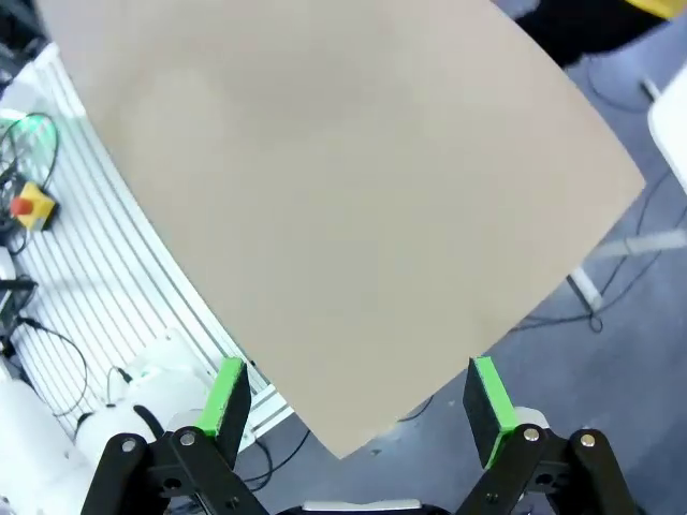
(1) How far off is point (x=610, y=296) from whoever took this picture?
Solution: 49.7 in.
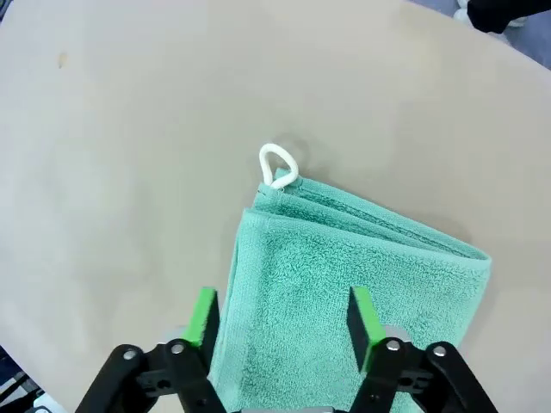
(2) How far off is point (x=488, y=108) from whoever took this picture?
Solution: 6.5 in.
